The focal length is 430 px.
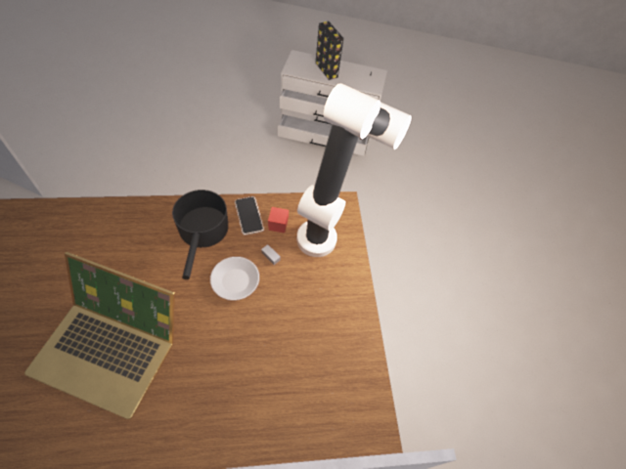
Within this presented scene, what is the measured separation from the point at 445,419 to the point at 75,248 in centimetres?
158.6

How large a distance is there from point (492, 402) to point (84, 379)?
1.62m

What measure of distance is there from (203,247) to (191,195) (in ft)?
0.58

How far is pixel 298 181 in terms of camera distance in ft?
8.19

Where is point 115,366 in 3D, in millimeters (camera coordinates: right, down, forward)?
(-537, 361, 1180)

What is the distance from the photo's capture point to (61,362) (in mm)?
1177

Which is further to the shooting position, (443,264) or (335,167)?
(443,264)

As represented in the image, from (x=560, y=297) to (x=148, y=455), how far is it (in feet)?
6.67

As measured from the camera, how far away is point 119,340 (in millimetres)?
1219

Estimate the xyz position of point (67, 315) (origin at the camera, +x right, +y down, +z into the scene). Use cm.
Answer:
(-70.9, 23.3, 124.9)

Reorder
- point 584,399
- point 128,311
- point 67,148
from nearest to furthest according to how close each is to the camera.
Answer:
1. point 128,311
2. point 584,399
3. point 67,148

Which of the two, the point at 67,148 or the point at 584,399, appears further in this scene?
the point at 67,148

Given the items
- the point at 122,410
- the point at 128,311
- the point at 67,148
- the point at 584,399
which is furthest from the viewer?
the point at 67,148

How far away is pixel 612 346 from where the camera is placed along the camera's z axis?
2087mm

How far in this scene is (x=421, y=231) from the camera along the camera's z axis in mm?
2370

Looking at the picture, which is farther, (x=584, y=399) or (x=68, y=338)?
(x=584, y=399)

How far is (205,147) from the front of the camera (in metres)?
2.58

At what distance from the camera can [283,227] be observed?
4.724 feet

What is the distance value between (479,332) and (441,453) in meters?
1.36

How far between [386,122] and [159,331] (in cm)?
84.9

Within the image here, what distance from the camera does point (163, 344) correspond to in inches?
48.18

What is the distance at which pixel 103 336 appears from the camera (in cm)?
122.3

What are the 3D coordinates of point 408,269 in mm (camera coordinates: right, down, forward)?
(492, 179, 2234)
